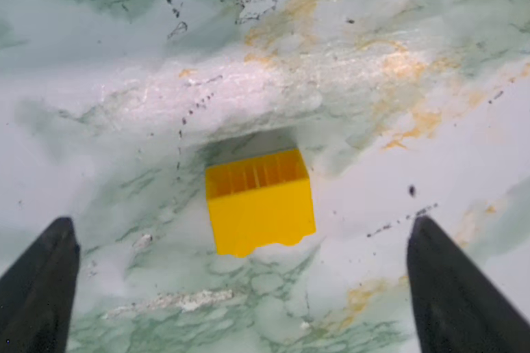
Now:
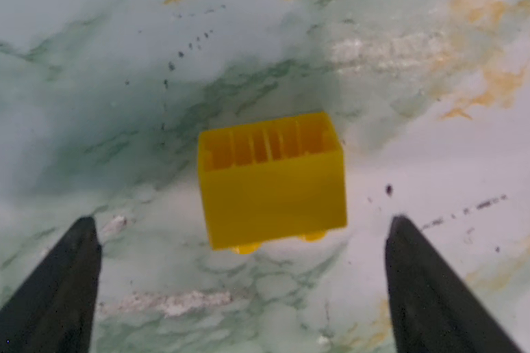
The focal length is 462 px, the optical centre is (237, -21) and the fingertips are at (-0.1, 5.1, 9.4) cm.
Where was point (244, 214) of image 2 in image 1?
[242, 228]
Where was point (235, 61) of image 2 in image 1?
[230, 115]
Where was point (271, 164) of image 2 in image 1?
[259, 190]
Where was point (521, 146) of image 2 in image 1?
[445, 166]
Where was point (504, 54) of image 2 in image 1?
[426, 99]
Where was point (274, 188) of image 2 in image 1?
[263, 207]
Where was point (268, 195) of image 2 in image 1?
[258, 213]
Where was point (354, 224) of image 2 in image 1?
[322, 231]
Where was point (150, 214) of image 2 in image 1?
[170, 231]
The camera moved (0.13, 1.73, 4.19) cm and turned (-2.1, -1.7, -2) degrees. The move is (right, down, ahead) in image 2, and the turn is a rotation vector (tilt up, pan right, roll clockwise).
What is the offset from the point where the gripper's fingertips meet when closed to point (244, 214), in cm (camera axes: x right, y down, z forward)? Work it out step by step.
In image 1: (242, 228)
Lens distortion: small
Without the rotation = (242, 228) rotated by (2.1, 1.7, 2) degrees = (247, 207)
Parallax in y = 207 − 214 = -7 px, too small to triangulate
Depth by eye ≈ 10.1 cm
Right of the camera ≈ 0.2 cm
Down from the camera ≈ 4.8 cm
From the fingertips = (right, down, depth) − fingertips = (0.2, 4.8, 10.1) − (-0.1, 5.1, 9.4) = (0.3, -0.3, 0.7) cm
Between the fingers? maybe
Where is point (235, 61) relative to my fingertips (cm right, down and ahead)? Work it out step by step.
In image 1: (230, 115)
Lens distortion: small, but non-square pixels can throw off triangulation
Depth by eye ≈ 10.8 cm
Right of the camera = (x − centre x) × depth / focal length = (235 − 237) × 10.8 / 462 = 0.0 cm
Down from the camera = (y − centre y) × depth / focal length = (61 − (-21)) × 10.8 / 462 = 1.9 cm
From the fingertips = (right, down, depth) − fingertips = (0.0, 1.9, 10.8) − (-0.1, 5.1, 9.4) = (0.1, -3.2, 1.4) cm
Between the fingers? no
